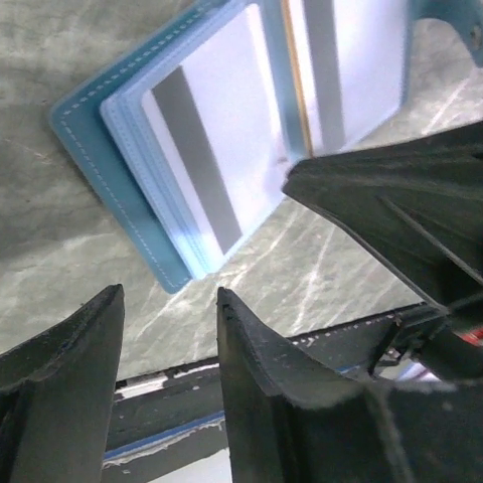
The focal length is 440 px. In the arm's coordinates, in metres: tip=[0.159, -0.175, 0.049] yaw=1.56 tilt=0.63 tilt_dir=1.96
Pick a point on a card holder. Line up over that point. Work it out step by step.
Card holder: at (227, 101)
Spot straight below the gripper: (115, 234)
Offset right in the picture ≈ 0.040 m
Offset up in the picture ≈ 0.052 m
Picture right, in the arm's axes = (cos(yaw), sin(yaw)) = (cos(1.56), sin(1.56)) = (0.011, 1.000)
Picture up, in the arm's axes = (-sin(yaw), cos(yaw)) = (-1.000, 0.011)
Move = offset right × picture right + offset up × picture up = 0.040 × (0.011, 1.000) + 0.052 × (-1.000, 0.011) = (-0.052, 0.041) m
Goal = tip + move = (0.159, -0.175) + (-0.052, 0.041) = (0.107, -0.134) m
Distance to move = √((-0.052)² + 0.041²) = 0.066 m
Lined up already (within 0.02 m)? 0.066 ≥ 0.02, so no
